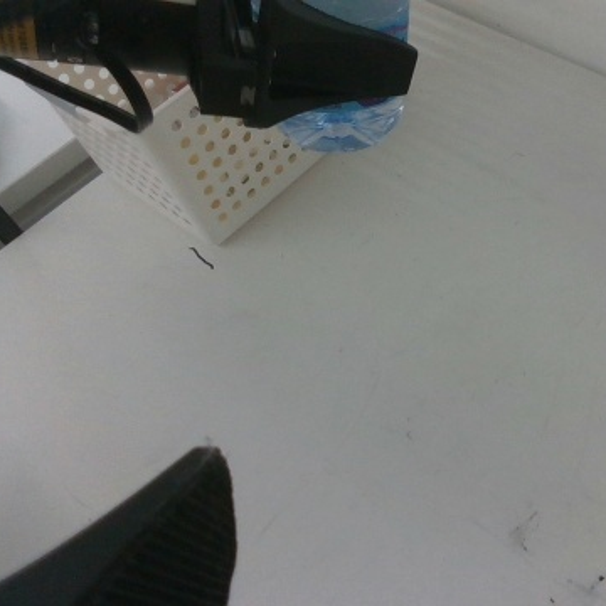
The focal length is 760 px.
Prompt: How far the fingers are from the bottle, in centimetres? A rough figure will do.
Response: Around 23 cm, I'd say.

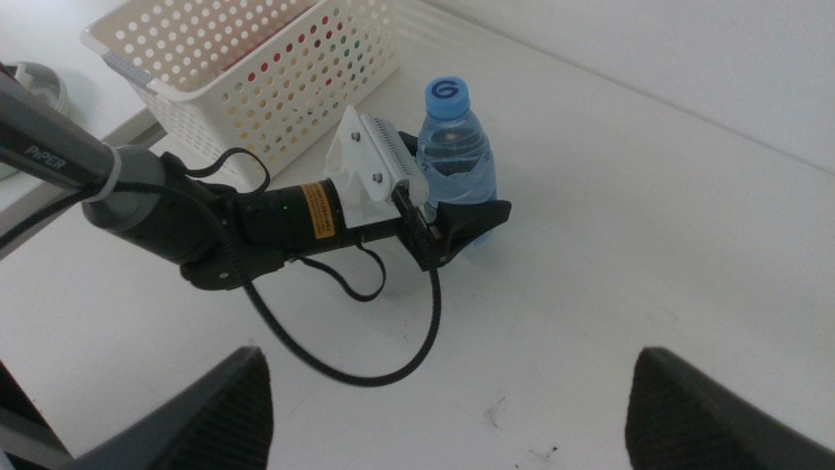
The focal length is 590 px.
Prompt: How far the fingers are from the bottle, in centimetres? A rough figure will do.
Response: Around 34 cm, I'd say.

